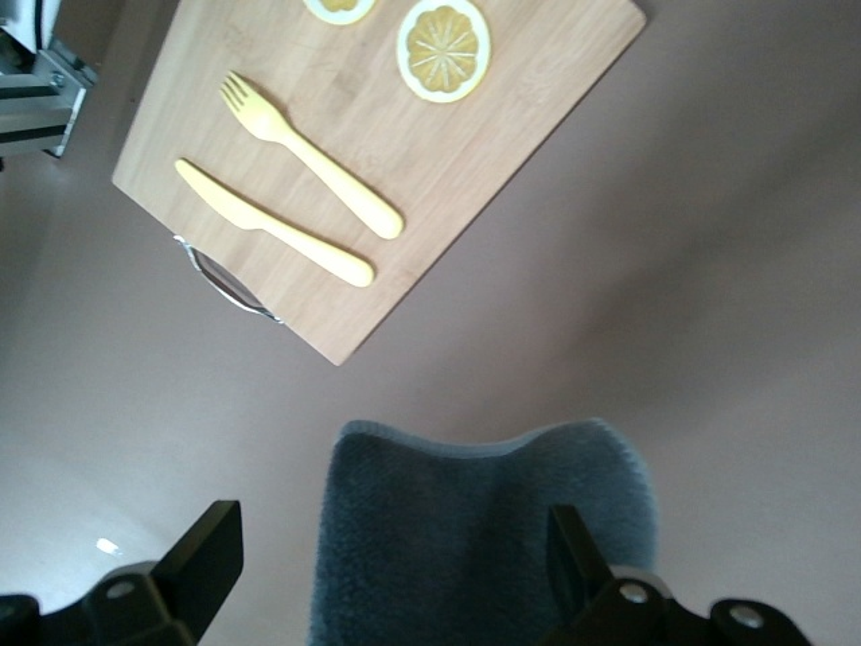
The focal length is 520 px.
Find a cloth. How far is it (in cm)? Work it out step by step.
Location: (432, 545)
Opposite edges: (319, 532), (655, 532)
Apparent span = 655 − 319 = 336 px
Actual span ≈ 12.0 cm
Distance = focal length × actual span ÷ apparent span = 520 × 12.0 ÷ 336 = 18.6 cm
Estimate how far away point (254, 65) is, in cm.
35.4
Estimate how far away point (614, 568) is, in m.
0.12
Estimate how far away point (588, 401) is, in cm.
41.7
